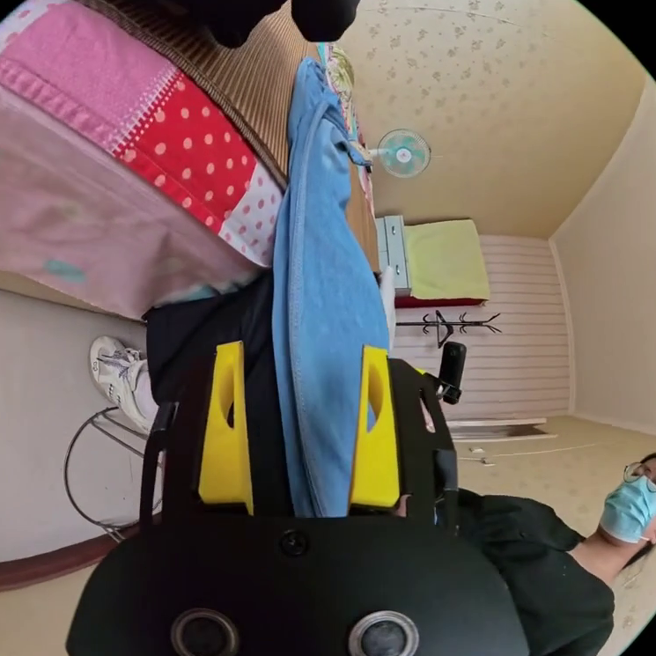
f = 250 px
the point at 400,220 depth (from camera)	2.853 metres
camera depth of the point at 257,287	0.320 metres
farther of the point at 349,298 and the point at 440,203	The point at 440,203
sensor-to-point at 221,211 distance	0.213 metres
